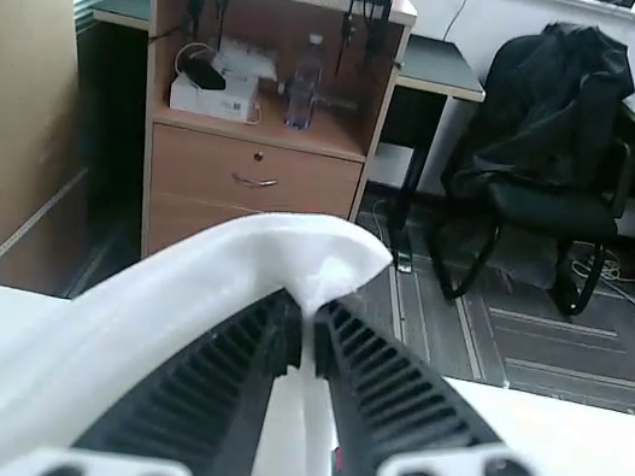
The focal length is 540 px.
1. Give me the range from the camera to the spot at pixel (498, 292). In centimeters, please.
208.9
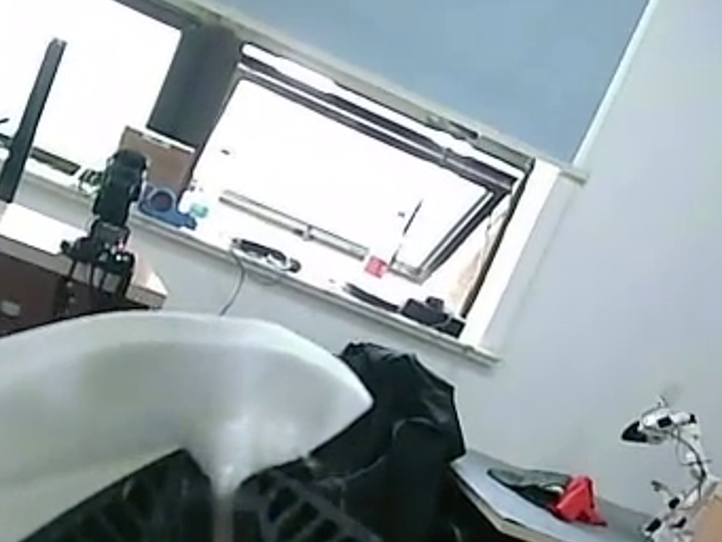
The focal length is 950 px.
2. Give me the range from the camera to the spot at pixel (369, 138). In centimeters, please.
255.3
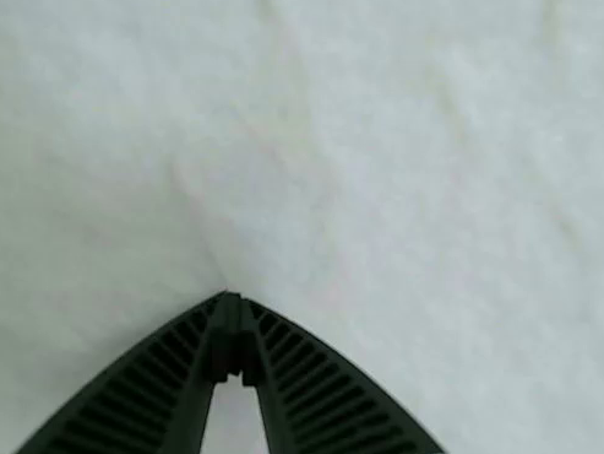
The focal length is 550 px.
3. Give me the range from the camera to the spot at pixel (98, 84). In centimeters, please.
11.5
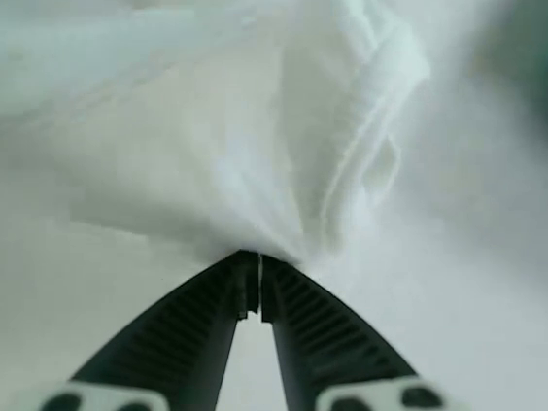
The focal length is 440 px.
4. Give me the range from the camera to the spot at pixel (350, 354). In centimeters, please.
8.9
